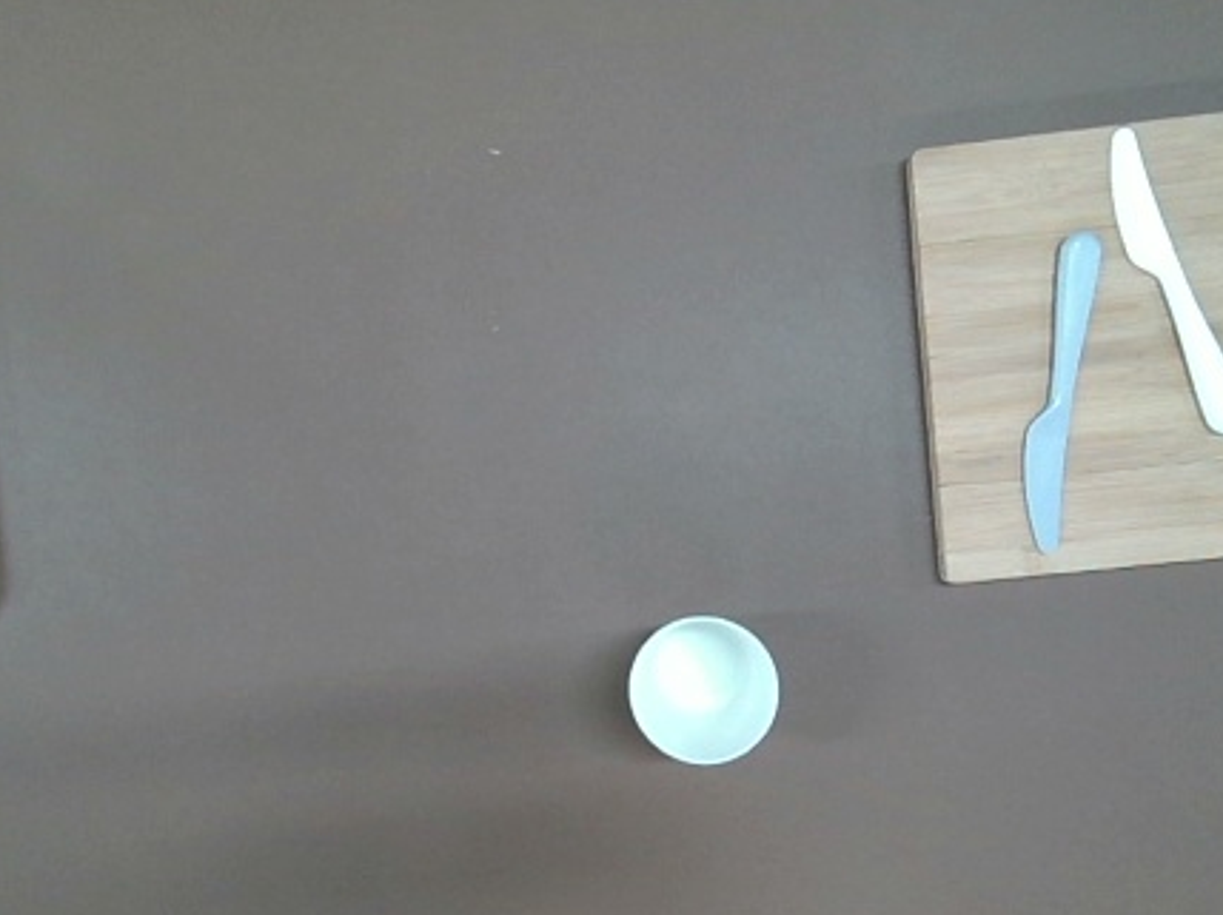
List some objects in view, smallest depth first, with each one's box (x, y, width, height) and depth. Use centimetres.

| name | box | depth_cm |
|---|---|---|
| light blue knife | [1023, 231, 80, 322] | 59.6 |
| white cup | [627, 616, 151, 148] | 60.9 |

